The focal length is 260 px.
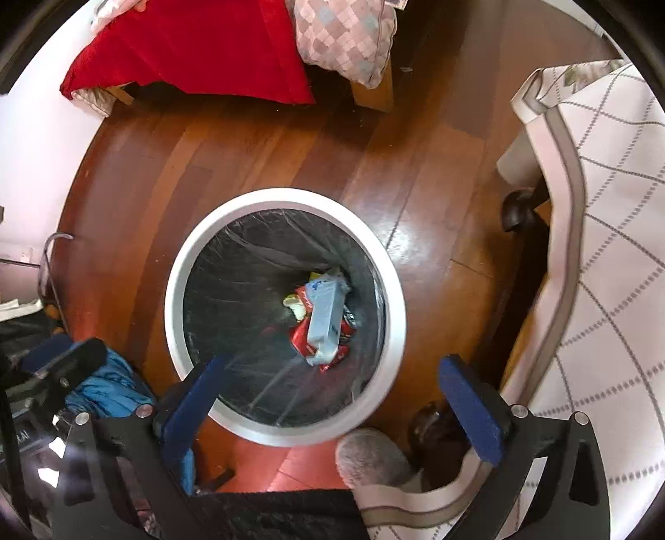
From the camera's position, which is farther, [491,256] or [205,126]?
[205,126]

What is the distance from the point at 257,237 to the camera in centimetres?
29.9

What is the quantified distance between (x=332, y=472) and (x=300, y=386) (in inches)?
12.42

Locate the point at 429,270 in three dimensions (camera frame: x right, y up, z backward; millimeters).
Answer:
(181, 0, -460)

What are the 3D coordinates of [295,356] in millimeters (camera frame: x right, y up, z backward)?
(-62, -145, -418)

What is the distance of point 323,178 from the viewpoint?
0.527 metres

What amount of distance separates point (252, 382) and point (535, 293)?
462mm

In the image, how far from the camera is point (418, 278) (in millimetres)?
462

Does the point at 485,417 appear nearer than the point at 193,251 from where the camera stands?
Yes

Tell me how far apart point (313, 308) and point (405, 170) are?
13.28 inches

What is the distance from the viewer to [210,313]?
29.7 cm

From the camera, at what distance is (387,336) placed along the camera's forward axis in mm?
205

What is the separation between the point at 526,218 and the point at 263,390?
0.520 metres

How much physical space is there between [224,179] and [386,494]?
2.277ft

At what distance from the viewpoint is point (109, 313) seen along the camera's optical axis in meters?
0.644

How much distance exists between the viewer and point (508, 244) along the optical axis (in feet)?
1.412

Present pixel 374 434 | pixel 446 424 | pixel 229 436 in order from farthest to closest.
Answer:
pixel 229 436
pixel 374 434
pixel 446 424

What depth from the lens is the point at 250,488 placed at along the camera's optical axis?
47.2cm

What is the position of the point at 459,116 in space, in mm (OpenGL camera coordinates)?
(303, 372, -483)

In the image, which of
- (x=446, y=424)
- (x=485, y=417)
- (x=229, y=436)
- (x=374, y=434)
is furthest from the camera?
(x=229, y=436)

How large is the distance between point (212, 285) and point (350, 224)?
0.193 m

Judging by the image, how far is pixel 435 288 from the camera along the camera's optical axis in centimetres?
45.3

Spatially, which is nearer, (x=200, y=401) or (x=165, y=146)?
(x=200, y=401)
